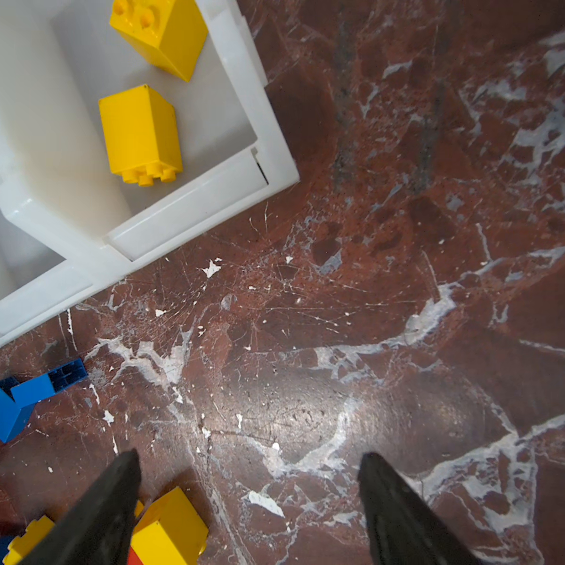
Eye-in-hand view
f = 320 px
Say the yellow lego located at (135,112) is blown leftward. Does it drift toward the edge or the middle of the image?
The edge.
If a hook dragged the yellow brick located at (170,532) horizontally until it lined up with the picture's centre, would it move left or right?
Right.
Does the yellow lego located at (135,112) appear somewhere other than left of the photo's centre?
No.
